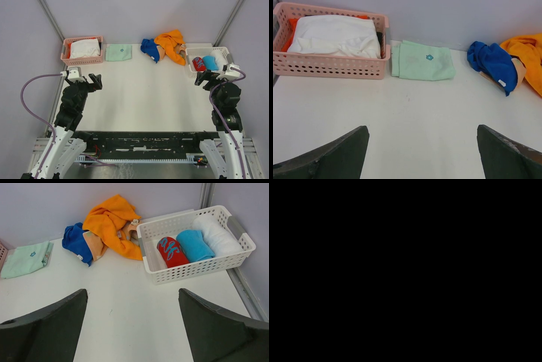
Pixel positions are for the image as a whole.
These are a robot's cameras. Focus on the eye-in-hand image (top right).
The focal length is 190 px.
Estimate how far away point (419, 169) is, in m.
0.414
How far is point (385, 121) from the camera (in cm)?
46.5
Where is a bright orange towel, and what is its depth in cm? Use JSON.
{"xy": [535, 56], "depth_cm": 64.8}
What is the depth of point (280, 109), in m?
0.424
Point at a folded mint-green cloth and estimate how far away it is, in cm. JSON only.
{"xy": [423, 64], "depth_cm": 59.1}
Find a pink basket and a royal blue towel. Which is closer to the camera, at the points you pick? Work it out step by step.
Pink basket: at (323, 67), depth ≈ 47.3 cm
Royal blue towel: at (494, 62), depth ≈ 62.0 cm
Compare the depths: 47.3 < 62.0
Closer: pink basket
